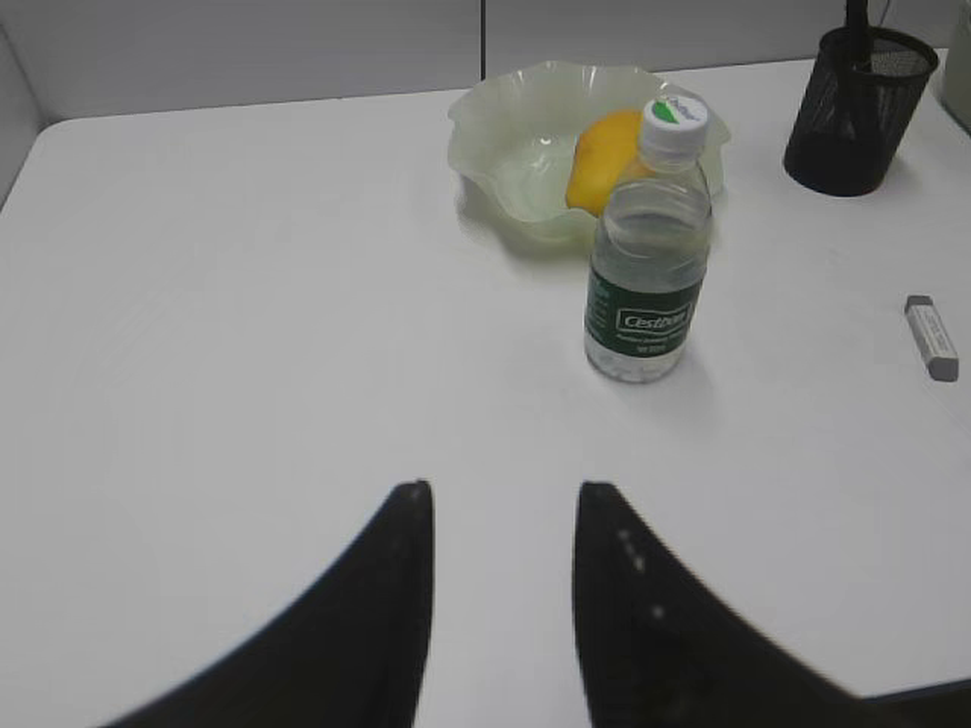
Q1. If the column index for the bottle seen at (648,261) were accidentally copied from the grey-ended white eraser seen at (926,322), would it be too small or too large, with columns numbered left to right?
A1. too large

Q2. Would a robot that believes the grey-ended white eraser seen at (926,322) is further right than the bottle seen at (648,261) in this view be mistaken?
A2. no

